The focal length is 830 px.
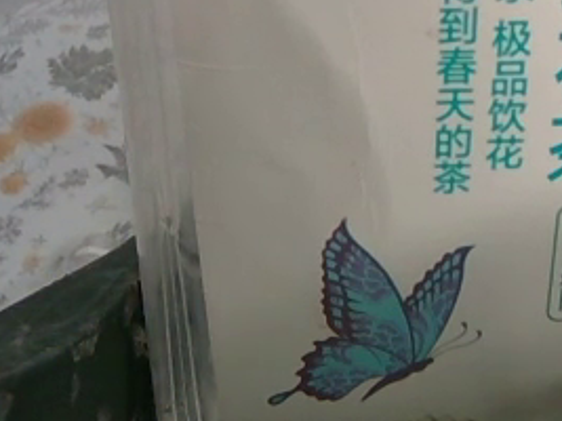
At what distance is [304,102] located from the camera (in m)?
0.07

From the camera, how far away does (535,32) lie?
0.217ft

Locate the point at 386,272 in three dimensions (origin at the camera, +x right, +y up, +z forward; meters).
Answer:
(0.010, -0.006, 0.078)

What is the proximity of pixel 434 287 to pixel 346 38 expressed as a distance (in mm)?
26

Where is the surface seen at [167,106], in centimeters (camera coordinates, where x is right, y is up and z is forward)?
(-1.0, 0.9, 7.5)

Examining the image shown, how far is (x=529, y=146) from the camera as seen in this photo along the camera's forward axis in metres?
0.07

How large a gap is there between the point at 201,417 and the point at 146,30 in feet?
0.14

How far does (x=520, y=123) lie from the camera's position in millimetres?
70

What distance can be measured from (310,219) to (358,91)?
1.3 cm

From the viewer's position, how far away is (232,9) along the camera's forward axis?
2.65 inches

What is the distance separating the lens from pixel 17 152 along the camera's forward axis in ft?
2.14

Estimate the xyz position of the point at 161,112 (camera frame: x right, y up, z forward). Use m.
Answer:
(-0.011, 0.009, 0.076)

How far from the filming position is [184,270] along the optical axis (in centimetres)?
8.3

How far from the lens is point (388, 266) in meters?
0.08

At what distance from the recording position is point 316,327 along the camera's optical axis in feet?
0.27

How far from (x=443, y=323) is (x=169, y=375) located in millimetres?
31

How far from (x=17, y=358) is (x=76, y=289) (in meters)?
0.02
